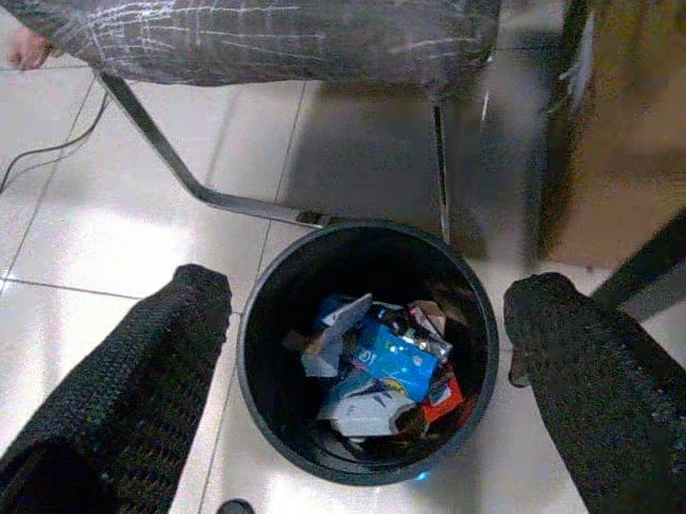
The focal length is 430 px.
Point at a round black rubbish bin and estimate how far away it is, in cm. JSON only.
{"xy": [311, 268], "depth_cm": 54.0}
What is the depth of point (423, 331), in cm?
56.6
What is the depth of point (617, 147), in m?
0.392
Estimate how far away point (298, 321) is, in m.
0.563
